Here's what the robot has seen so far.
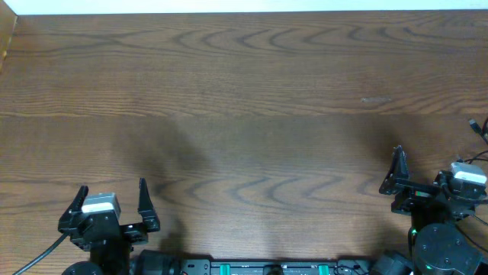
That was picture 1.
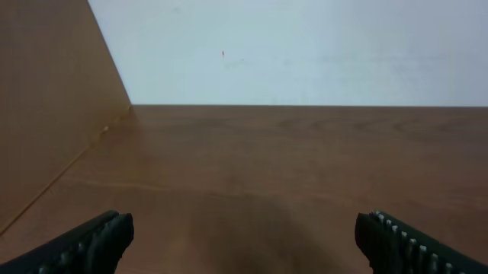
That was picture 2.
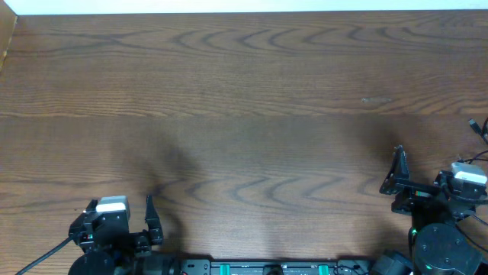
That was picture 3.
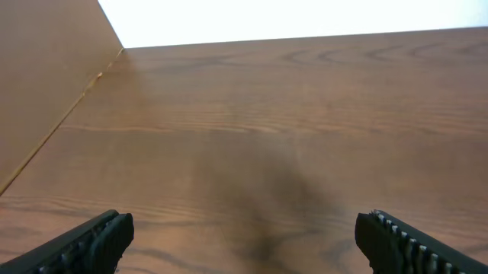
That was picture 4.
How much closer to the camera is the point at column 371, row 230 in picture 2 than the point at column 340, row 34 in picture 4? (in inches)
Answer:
22.5 inches
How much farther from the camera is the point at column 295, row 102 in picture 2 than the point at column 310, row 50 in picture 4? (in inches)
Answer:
4.4 inches
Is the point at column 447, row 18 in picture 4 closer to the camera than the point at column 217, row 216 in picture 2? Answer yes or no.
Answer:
no
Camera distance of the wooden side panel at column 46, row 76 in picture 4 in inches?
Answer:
about 21.6 inches
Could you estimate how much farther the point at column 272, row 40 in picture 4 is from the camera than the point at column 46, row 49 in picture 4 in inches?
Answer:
about 5.7 inches
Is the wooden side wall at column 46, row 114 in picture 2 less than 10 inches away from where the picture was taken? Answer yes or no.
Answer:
no
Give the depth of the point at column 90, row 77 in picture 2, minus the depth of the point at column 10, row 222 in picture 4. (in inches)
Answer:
9.5 inches
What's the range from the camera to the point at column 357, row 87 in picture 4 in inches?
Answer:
about 20.5 inches
